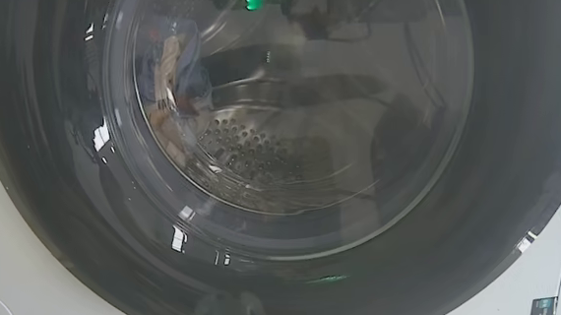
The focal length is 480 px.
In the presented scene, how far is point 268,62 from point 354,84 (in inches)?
2.89

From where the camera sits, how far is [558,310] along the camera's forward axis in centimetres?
45.8

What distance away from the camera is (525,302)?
0.455 meters

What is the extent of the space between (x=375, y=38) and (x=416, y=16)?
34 millimetres

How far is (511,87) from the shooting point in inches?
14.36

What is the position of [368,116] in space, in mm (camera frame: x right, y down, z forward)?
(73, -32, 413)

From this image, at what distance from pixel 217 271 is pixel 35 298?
0.204 m

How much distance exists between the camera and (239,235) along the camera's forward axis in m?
0.450

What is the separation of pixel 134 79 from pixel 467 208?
0.294 metres

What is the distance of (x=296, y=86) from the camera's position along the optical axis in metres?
0.415

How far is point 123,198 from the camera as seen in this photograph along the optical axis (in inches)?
16.14

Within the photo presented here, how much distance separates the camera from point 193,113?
422mm

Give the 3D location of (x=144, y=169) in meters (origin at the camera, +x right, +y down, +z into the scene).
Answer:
(-0.123, 0.012, 0.428)

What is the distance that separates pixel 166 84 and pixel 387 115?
18.6 cm

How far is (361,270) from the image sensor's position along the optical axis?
1.378 ft

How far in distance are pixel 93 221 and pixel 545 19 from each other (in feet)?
1.209

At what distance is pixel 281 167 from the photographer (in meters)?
0.435

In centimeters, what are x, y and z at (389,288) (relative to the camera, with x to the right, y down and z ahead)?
(9.5, 11.5, 41.4)
